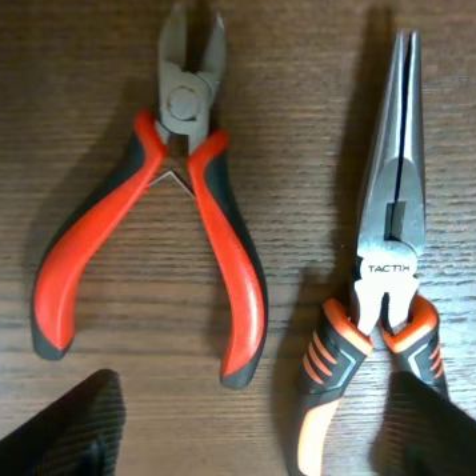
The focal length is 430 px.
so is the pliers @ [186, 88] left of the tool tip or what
Yes
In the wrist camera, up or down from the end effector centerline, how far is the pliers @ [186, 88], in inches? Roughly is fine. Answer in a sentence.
To bring the jaws onto the pliers @ [186, 88] vertically in the wrist view, the gripper should travel 2 in up.
